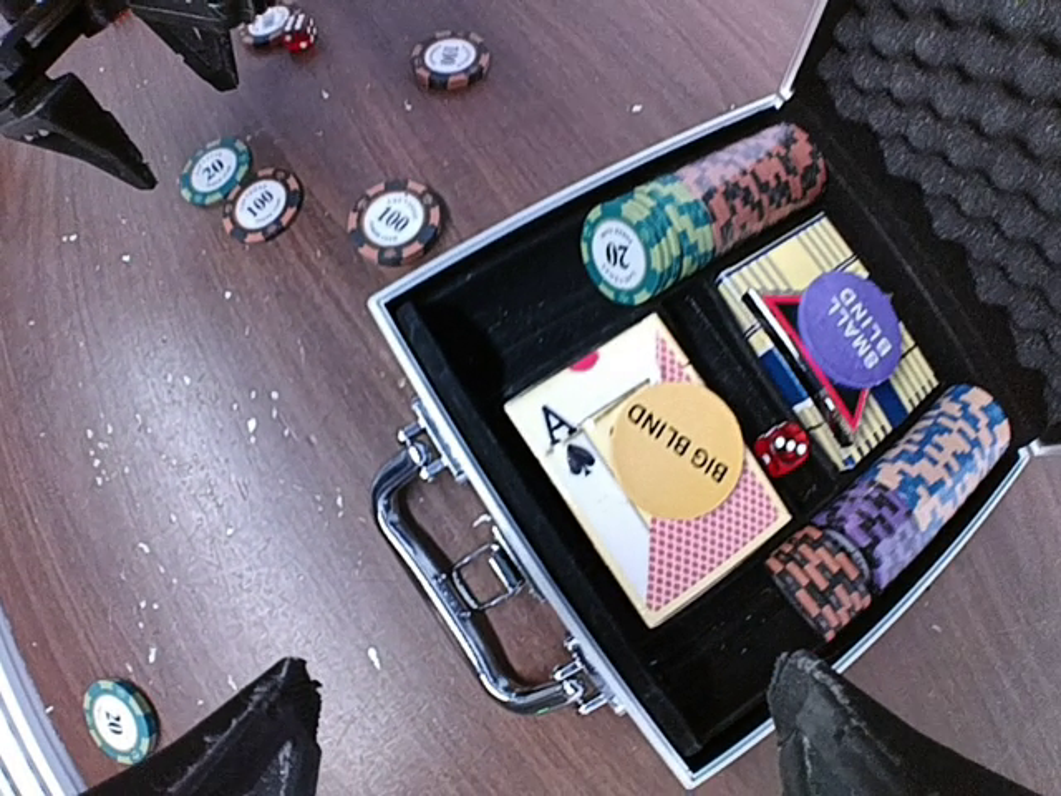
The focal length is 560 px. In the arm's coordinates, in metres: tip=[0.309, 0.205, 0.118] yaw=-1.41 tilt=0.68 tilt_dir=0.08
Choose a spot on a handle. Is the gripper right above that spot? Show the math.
Handle: at (466, 621)
Where the gripper would land: (529, 621)
Gap right in the picture: about -0.022 m
Gap up in the picture: about 0.001 m
Picture right, in the arm's axes = (cos(yaw), sin(yaw)) = (cos(-1.41), sin(-1.41)) = (0.160, -0.987)
Picture up, in the arm's axes = (-sin(yaw), cos(yaw)) = (0.987, 0.160)
Move = gap right * picture right + gap up * picture up = -0.022 * (0.160, -0.987) + 0.001 * (0.987, 0.160) = (-0.003, 0.022) m
New position = tip + move = (0.309, 0.205) + (-0.003, 0.022) = (0.306, 0.227) m
Length of the move = sqrt((-0.003)^2 + 0.022^2) = 0.022 m
Lined up (within 0.02 m)? 0.022 >= 0.02, so no
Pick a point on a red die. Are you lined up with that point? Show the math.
Red die: at (783, 448)
Where the gripper would land: (529, 621)
Gap right in the picture: about 0.095 m
Gap up in the picture: about 0.060 m
Picture right, in the arm's axes = (cos(yaw), sin(yaw)) = (cos(-1.41), sin(-1.41)) = (0.160, -0.987)
Picture up, in the arm's axes = (-sin(yaw), cos(yaw)) = (0.987, 0.160)
Move = gap right * picture right + gap up * picture up = 0.095 * (0.160, -0.987) + 0.060 * (0.987, 0.160) = (0.074, -0.084) m
New position = tip + move = (0.309, 0.205) + (0.074, -0.084) = (0.383, 0.121) m
Length of the move = sqrt(0.074^2 + (-0.084)^2) = 0.112 m
Lined up (within 0.02 m)? 0.112 >= 0.02, so no
